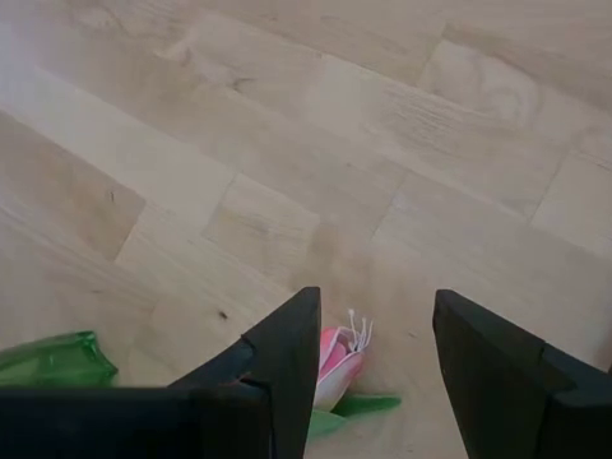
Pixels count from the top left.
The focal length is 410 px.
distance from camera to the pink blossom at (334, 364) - 203 mm
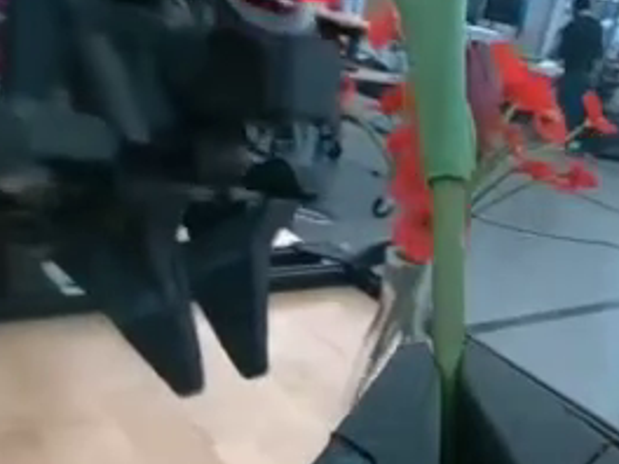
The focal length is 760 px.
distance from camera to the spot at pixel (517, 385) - 87 mm
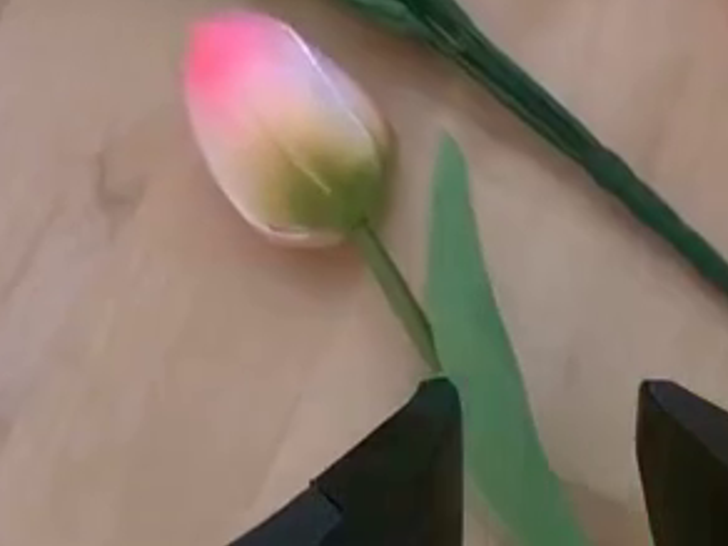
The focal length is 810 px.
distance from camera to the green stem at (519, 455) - 145 mm
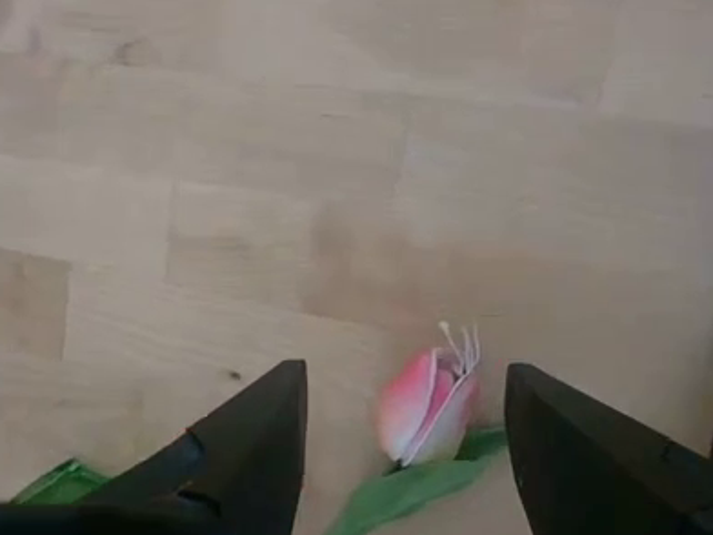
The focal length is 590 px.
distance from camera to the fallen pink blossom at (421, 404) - 213 mm
